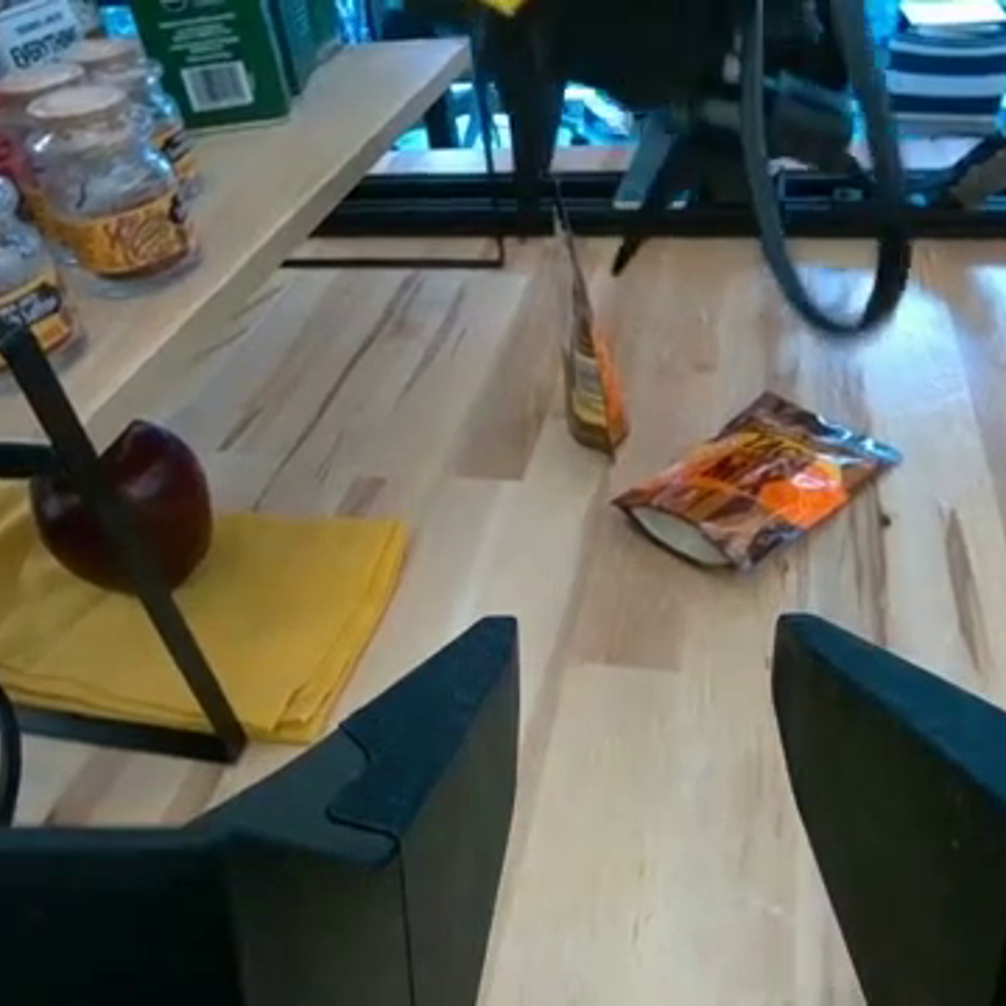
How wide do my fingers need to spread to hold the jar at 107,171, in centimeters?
approximately 4.0 cm
